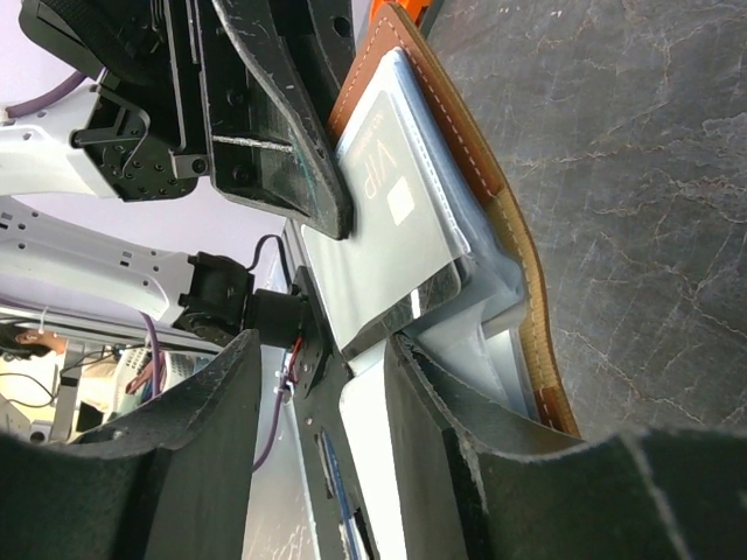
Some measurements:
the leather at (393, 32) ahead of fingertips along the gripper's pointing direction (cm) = 4.2
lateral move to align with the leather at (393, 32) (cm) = right by 1.8
